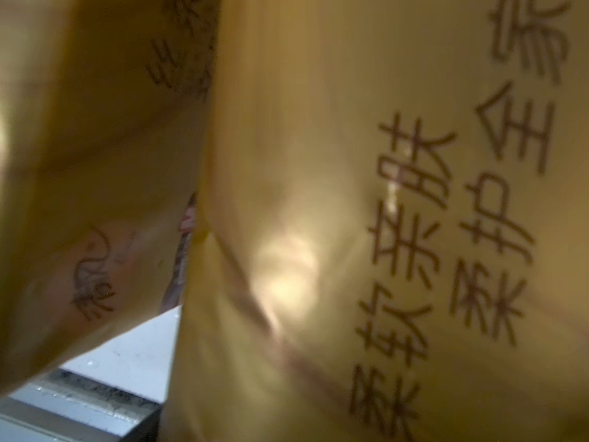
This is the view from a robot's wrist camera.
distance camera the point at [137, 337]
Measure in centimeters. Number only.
15.3
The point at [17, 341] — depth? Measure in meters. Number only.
0.085
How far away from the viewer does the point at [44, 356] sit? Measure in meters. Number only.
0.091
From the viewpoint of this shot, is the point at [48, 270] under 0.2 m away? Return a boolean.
true
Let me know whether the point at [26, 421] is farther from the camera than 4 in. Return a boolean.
true
